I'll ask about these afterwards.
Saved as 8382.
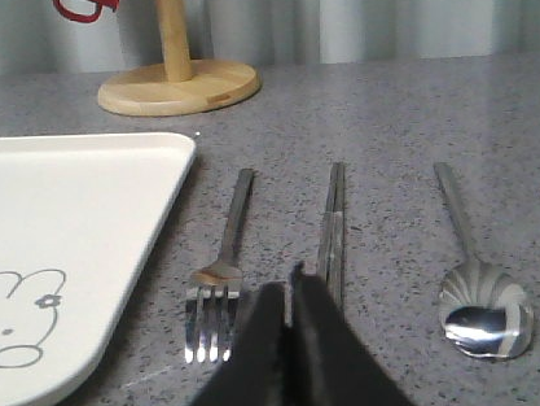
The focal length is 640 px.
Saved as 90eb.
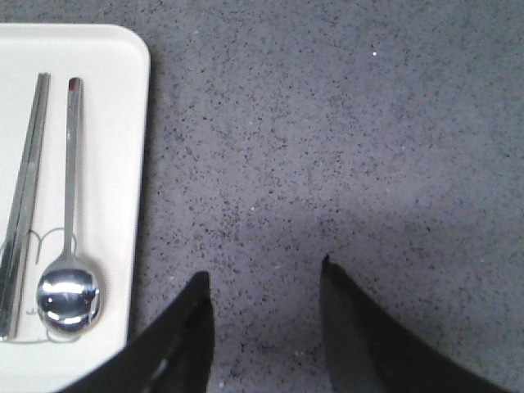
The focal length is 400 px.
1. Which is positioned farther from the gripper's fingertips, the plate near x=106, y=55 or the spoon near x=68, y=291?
The plate
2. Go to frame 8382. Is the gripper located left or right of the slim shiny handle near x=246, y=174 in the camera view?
Right
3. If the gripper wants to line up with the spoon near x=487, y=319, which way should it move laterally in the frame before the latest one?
Right
